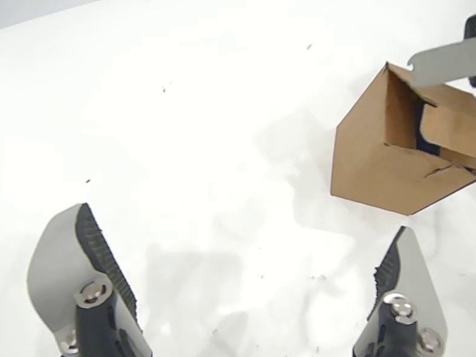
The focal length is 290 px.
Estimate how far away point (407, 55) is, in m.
0.358
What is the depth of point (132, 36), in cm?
27.9
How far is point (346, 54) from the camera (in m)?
0.335
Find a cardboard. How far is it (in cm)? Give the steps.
Pixel: (386, 165)
Edge pixels: (403, 213), (450, 87)
Size in pixels = √((450 - 403)² + (213 - 87)²) = 134 px
Actual size ≈ 10.8 cm
Depth = focal length × actual size / size in pixels = 290 × 10.8 / 134 = 23.4 cm
